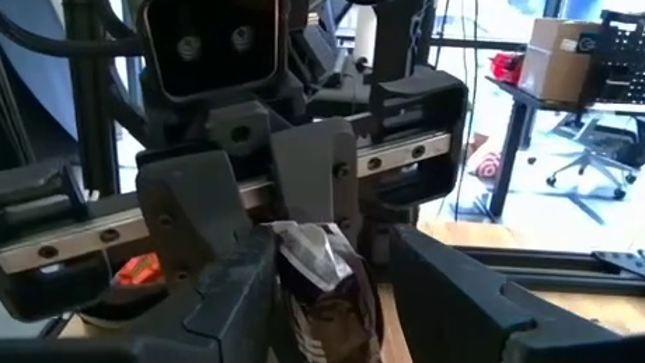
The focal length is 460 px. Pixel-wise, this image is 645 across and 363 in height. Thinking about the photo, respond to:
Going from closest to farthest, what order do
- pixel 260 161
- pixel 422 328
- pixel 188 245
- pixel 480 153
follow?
pixel 422 328, pixel 188 245, pixel 260 161, pixel 480 153

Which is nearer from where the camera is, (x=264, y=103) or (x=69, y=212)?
(x=69, y=212)

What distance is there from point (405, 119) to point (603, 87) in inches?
91.07

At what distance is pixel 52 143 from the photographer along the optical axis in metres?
2.645

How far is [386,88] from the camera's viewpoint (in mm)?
171

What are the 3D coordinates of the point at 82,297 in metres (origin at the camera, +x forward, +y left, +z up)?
(0.165, 0.089, -0.043)

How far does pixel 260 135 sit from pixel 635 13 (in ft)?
7.637

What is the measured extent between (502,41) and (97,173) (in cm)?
359.5

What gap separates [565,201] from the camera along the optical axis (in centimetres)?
317.9

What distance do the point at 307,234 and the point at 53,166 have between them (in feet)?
0.301

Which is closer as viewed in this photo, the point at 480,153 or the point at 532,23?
the point at 532,23

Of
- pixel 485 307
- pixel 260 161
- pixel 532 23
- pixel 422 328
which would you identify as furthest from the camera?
pixel 532 23

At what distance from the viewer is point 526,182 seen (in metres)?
3.412

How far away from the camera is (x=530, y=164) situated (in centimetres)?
362.0

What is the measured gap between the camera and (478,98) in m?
3.640

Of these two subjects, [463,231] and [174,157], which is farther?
[463,231]

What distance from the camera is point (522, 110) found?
2.558 metres

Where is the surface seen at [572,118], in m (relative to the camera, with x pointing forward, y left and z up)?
(3.360, -1.803, 0.459)

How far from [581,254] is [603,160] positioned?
10.401ft

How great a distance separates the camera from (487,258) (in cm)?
67.0

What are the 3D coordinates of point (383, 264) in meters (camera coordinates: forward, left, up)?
(0.594, -0.077, -0.106)

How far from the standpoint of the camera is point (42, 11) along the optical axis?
2697mm

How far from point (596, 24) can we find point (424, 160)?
2324mm
